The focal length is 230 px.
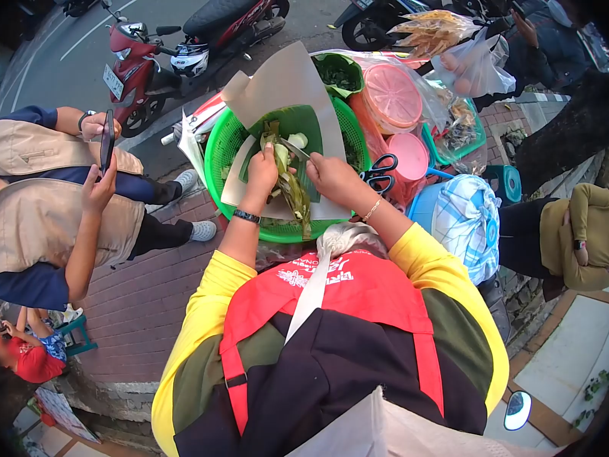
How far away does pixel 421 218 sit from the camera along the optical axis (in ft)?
1.71

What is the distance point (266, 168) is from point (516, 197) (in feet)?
5.11

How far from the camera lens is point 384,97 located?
0.47 metres

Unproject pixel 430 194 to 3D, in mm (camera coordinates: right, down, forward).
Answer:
(308, -83, 506)

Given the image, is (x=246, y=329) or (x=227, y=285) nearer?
(x=246, y=329)

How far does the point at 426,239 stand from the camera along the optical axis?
372mm

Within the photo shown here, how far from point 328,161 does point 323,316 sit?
290 millimetres

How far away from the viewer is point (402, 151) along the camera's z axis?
521mm

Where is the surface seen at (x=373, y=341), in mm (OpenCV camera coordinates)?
(59, 96, 176)

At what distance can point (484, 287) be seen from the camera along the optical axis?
0.60 meters

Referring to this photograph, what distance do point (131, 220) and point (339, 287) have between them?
62.6 centimetres

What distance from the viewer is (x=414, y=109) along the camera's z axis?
1.575 feet

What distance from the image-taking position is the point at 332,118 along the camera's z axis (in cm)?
43.5

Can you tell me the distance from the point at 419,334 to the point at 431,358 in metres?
0.03

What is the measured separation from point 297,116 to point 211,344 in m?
0.44

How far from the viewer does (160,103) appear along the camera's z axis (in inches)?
53.76

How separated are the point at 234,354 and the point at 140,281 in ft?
5.36

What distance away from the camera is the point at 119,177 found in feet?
1.71

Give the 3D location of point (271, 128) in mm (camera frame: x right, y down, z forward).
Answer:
(-69, -216, 467)
